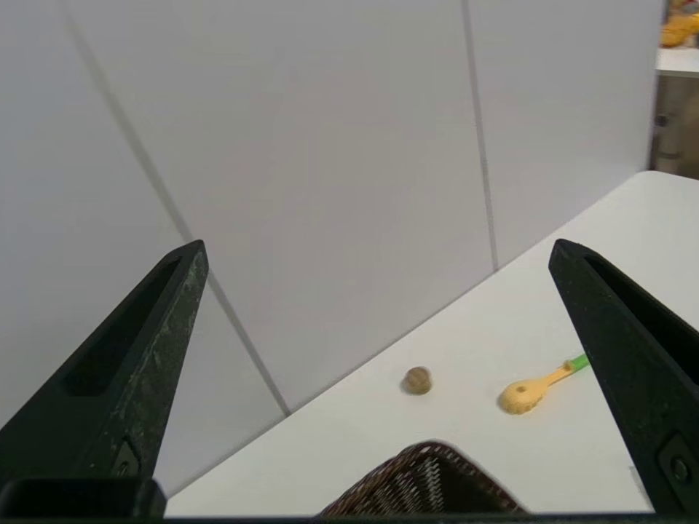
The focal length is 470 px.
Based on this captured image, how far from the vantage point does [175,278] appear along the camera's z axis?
101 mm

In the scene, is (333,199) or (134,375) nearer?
(134,375)

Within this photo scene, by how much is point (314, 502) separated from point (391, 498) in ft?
0.417

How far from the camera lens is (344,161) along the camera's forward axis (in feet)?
1.761

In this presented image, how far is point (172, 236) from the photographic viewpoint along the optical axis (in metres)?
0.460

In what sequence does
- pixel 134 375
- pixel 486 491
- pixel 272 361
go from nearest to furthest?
1. pixel 134 375
2. pixel 486 491
3. pixel 272 361

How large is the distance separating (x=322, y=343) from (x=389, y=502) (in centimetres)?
22.5

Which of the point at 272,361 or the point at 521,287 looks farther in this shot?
the point at 521,287

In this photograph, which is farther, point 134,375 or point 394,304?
point 394,304

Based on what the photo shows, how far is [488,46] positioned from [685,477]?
0.608 meters

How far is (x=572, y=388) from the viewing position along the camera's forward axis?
57.8 cm

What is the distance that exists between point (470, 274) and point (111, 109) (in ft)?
1.811

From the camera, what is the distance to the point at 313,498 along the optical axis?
0.551 metres

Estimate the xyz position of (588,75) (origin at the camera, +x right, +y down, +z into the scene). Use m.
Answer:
(0.364, -0.285, 0.717)

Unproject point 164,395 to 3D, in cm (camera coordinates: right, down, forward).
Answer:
(-3.5, 2.5, 8.9)

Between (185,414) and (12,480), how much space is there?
0.540 meters

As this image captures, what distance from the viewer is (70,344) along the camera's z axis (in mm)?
446

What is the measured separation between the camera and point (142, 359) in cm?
7.9

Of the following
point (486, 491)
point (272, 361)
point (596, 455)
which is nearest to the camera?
point (486, 491)

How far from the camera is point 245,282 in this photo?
0.528m

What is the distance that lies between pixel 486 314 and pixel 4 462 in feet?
2.264

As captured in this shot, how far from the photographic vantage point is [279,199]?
1.676 ft

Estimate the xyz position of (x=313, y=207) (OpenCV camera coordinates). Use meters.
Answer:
(-0.042, -0.062, 0.539)
